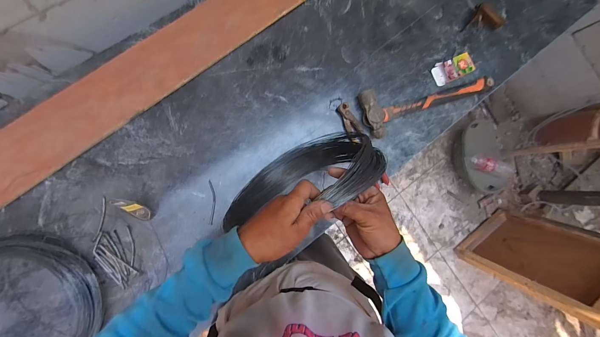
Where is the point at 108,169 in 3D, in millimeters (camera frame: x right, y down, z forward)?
(-403, 3, 562)

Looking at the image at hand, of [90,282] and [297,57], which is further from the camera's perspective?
[297,57]

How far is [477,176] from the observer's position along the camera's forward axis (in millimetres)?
1473

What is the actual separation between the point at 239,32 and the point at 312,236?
500 mm

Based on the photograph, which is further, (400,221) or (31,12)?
(400,221)

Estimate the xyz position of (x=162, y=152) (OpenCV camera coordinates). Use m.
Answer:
(-0.300, -0.036, 0.585)

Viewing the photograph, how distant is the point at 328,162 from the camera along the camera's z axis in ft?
1.997

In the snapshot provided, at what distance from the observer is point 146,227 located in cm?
56.5

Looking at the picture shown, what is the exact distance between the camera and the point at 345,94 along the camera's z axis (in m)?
0.658

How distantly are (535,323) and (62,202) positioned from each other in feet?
7.427

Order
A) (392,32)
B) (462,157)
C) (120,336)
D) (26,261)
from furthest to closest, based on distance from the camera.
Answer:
(462,157) → (392,32) → (26,261) → (120,336)

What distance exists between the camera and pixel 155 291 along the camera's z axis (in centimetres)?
30.8

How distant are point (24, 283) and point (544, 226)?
1923 millimetres

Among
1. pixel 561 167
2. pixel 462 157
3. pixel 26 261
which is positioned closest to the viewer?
pixel 26 261

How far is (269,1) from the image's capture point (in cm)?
61.8

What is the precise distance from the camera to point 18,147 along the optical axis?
20.80 inches

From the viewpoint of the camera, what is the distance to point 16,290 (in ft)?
1.698

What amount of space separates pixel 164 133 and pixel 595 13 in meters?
1.700

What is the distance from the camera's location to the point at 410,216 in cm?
148.8

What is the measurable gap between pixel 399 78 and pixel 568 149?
1128 millimetres

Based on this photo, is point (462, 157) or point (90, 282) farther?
point (462, 157)

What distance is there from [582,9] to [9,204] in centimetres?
149.1

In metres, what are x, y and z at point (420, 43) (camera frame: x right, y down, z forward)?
(0.313, -0.326, 0.697)
